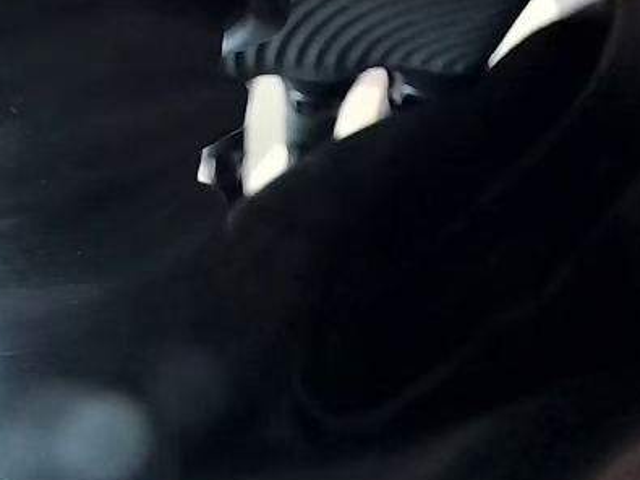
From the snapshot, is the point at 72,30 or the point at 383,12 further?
the point at 383,12

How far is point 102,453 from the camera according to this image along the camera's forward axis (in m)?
0.07

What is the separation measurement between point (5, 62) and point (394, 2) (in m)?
0.06

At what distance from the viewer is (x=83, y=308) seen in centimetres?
5.9

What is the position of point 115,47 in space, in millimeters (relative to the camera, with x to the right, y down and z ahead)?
(-21, -20, 47)

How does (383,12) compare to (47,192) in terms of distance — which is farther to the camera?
(383,12)

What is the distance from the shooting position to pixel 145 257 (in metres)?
0.06

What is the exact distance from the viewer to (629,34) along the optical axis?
107 millimetres

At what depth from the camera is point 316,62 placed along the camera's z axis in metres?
0.09

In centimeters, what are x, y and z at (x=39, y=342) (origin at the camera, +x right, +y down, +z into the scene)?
(-3.6, 1.3, 5.8)

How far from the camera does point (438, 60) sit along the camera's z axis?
101mm

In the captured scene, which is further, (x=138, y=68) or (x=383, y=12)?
(x=383, y=12)

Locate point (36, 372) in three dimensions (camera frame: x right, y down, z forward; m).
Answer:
(-0.037, 0.018, 0.060)

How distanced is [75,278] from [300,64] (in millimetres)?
59

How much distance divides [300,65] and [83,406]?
0.07m

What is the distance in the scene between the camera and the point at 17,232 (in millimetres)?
52

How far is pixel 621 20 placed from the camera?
4.20 inches

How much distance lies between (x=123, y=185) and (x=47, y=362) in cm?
2.6

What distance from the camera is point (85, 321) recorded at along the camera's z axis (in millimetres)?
59

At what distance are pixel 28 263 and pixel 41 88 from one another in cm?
2.2
